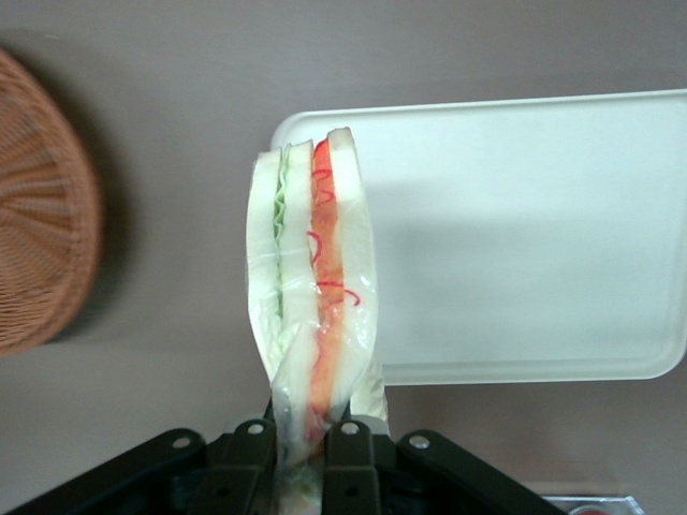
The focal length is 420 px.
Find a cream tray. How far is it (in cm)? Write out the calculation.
Position in the image: (515, 235)
Edge pixels: (477, 103), (494, 382)
Size in pixels = sqrt((494 - 477)**2 + (382 - 103)**2) = 280 px
Physical size ~ 26.8 cm
Distance = focal length * physical size / size in pixels = 420 * 26.8 / 280 = 40.2 cm
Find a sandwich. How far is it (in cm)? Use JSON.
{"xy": [316, 291], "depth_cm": 14.6}
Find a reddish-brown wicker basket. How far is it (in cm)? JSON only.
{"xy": [38, 215], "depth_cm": 38.4}
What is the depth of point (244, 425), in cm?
11.9
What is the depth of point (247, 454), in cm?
10.6
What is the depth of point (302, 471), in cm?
12.4
